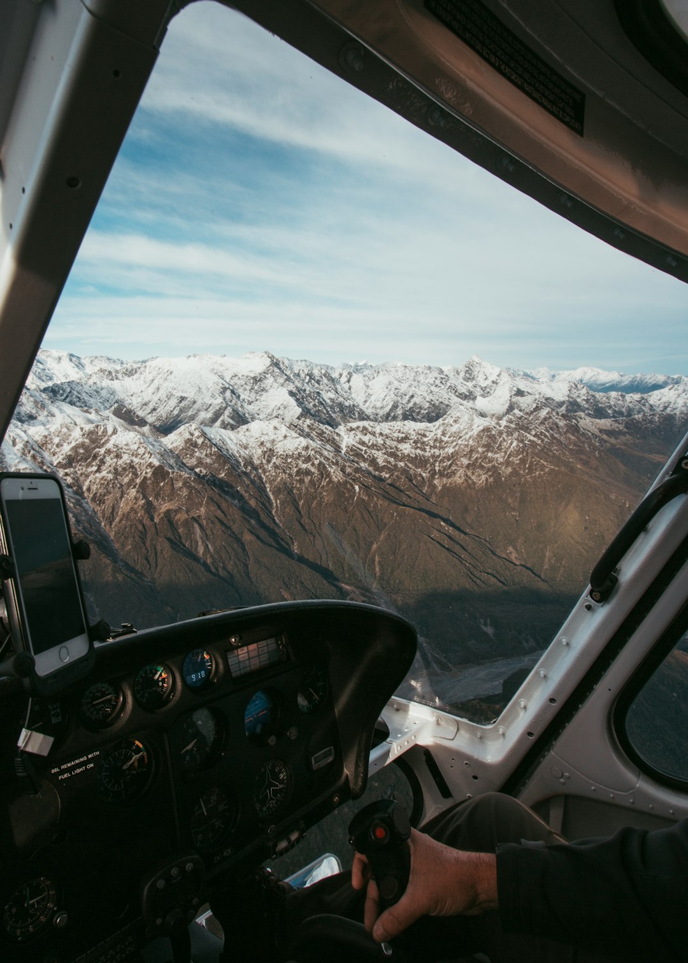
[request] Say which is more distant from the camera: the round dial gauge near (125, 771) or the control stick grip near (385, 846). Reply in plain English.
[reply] The round dial gauge is further.
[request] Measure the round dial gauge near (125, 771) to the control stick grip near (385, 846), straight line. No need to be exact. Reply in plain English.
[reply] roughly 15 in
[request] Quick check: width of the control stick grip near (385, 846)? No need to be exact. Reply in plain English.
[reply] Close to 2 in.
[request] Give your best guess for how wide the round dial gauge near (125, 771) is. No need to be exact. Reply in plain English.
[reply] Something like 3 in.
